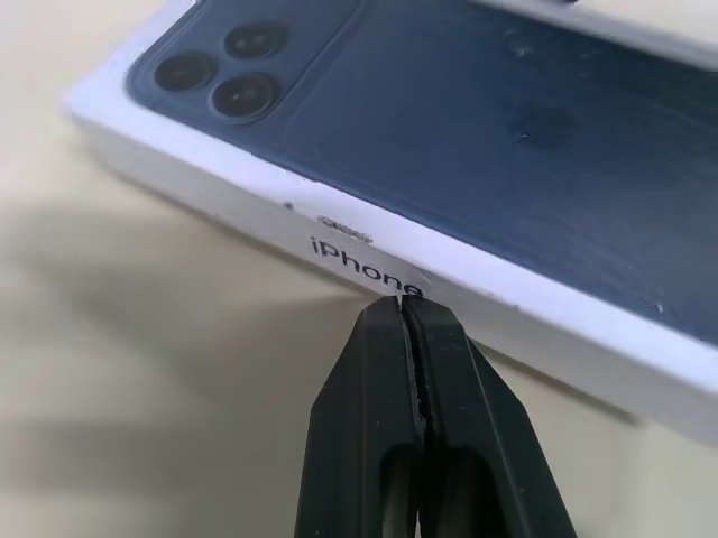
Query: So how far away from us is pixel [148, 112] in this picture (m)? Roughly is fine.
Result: 0.10 m
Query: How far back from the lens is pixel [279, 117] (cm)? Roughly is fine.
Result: 10 cm
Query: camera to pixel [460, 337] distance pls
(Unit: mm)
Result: 72 mm
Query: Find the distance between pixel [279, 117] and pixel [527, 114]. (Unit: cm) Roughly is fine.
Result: 6 cm
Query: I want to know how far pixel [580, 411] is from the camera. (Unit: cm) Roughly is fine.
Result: 11 cm
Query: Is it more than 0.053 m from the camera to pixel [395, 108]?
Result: Yep
